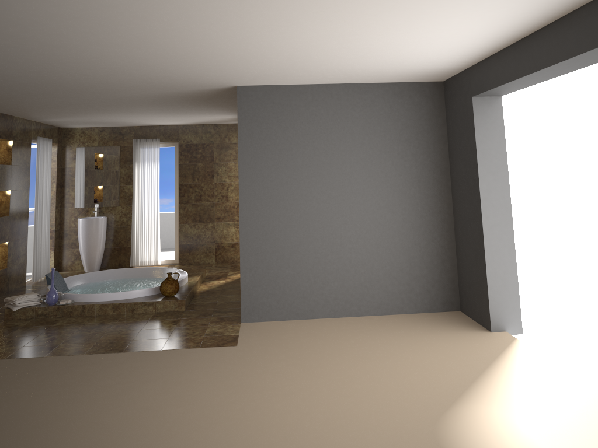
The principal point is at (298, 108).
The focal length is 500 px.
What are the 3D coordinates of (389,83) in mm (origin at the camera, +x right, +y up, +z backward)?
(1023, 281, -5683)

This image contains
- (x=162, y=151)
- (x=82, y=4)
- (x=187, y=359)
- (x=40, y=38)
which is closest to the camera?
(x=82, y=4)

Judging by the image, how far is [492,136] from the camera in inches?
193

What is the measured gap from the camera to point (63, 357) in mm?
4377

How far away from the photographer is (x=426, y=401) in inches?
130

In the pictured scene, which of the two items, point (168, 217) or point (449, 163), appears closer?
point (449, 163)

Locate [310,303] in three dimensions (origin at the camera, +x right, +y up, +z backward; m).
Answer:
(0.12, -2.05, -5.30)

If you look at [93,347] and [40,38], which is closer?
[40,38]

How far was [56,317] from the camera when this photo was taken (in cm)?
569

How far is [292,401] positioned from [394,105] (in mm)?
3228

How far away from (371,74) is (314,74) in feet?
1.95

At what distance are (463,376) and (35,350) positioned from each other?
3.70m

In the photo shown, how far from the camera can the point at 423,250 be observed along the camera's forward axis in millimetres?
5452

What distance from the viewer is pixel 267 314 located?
525 centimetres

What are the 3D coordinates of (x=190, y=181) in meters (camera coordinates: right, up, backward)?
(-1.97, -1.33, -9.13)

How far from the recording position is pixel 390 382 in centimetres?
361

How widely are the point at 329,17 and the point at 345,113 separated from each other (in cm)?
244

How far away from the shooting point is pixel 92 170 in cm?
904

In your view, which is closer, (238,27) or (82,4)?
(82,4)

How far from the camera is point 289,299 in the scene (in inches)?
208

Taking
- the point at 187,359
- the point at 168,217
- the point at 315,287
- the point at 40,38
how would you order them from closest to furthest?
1. the point at 40,38
2. the point at 187,359
3. the point at 315,287
4. the point at 168,217

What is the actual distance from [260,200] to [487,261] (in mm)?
2328

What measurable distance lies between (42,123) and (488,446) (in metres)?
7.81
